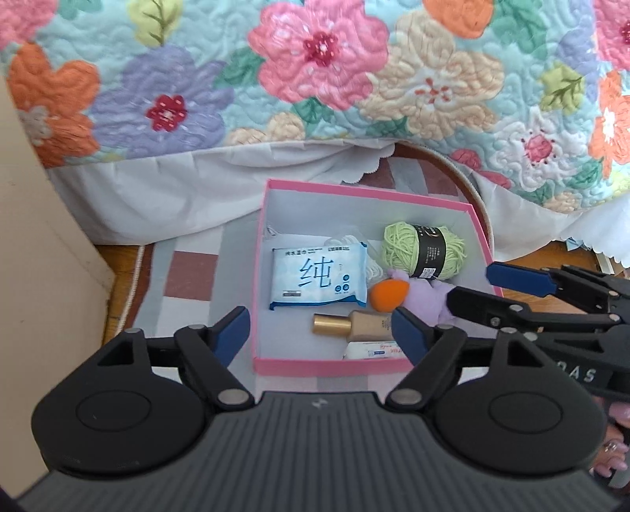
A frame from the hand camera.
The camera sees the surface at [522, 171] at a depth of 32 cm.
The surface at [449, 40] sits 21 cm from the camera.
In camera coordinates, the surface at [329, 325] has a depth of 33 cm.
